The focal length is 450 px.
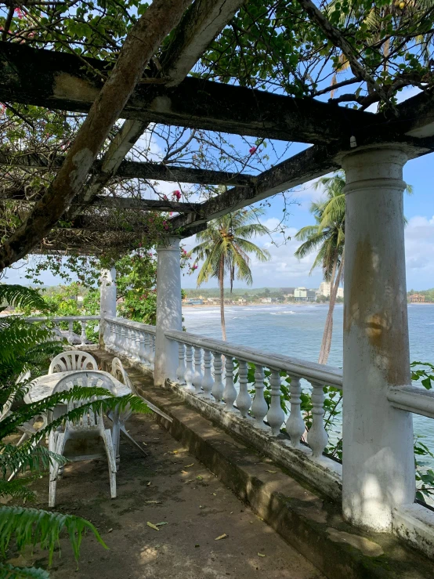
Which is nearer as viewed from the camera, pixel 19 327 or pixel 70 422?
pixel 19 327

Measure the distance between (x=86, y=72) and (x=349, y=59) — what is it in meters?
1.28

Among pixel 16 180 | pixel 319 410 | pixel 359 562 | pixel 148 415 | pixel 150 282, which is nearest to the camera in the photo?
pixel 359 562

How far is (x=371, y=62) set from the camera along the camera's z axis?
93.2 inches

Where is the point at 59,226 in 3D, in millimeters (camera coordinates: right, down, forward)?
(-2027, -809, 5785)

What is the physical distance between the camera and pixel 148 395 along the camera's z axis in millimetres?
6074

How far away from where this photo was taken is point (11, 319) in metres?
3.47

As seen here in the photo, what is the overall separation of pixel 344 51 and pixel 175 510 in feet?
10.2

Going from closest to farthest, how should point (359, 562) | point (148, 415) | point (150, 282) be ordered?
point (359, 562)
point (148, 415)
point (150, 282)

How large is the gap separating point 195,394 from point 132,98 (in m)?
3.97

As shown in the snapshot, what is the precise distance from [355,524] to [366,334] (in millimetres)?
1083

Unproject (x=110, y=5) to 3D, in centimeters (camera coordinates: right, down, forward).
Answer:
(-58, -155, 244)

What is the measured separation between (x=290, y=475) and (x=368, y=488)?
83cm

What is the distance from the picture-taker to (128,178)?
4250 mm

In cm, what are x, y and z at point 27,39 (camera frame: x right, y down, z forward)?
(-96, -126, 226)

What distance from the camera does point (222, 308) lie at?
3103 cm

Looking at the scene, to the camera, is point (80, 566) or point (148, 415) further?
point (148, 415)

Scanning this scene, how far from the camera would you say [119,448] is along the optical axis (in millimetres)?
4414

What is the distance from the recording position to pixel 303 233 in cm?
3241

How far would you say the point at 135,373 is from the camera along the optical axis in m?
7.89

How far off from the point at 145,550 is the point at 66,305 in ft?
39.5

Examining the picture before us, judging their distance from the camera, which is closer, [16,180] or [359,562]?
[359,562]

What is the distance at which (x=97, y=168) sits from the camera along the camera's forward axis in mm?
3748
